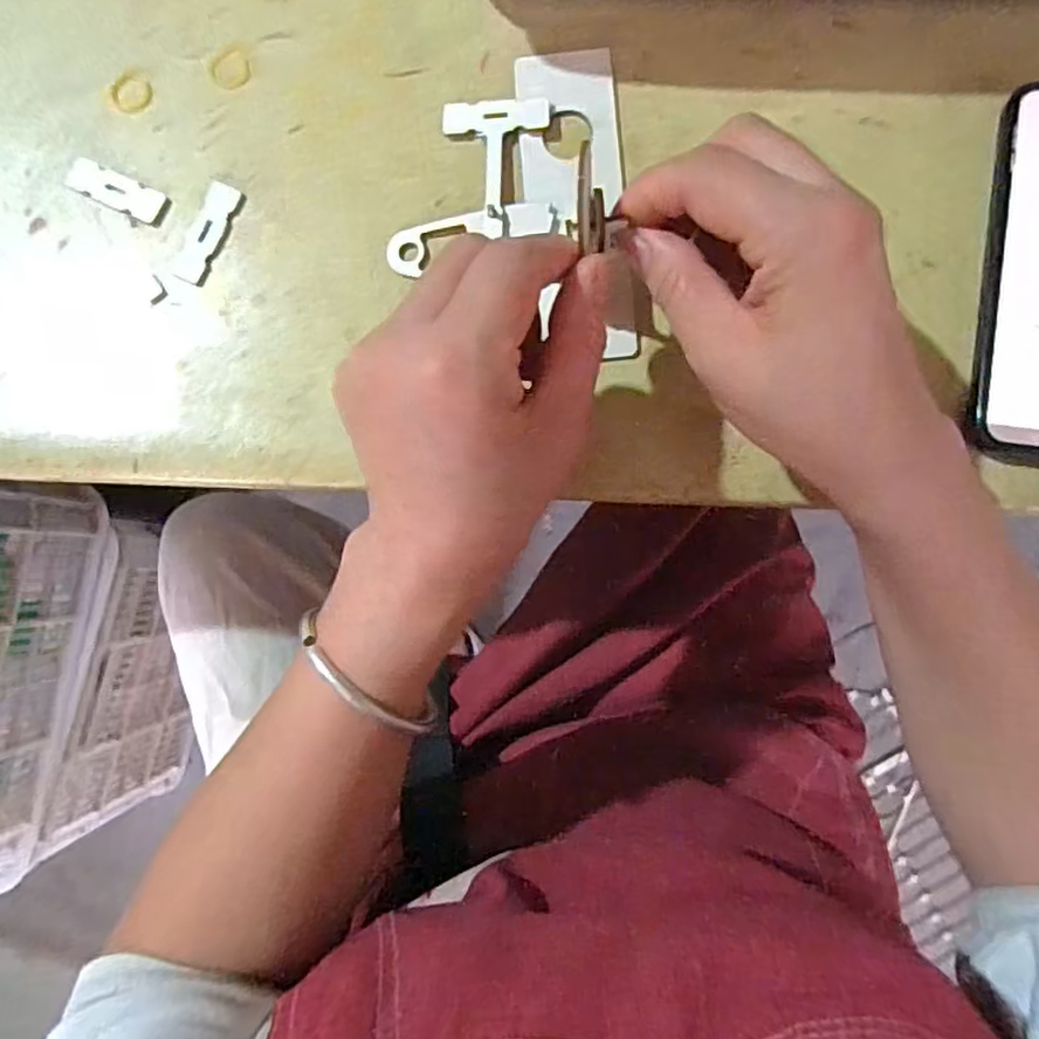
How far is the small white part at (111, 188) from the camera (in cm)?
34.0
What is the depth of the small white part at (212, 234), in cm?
33.9
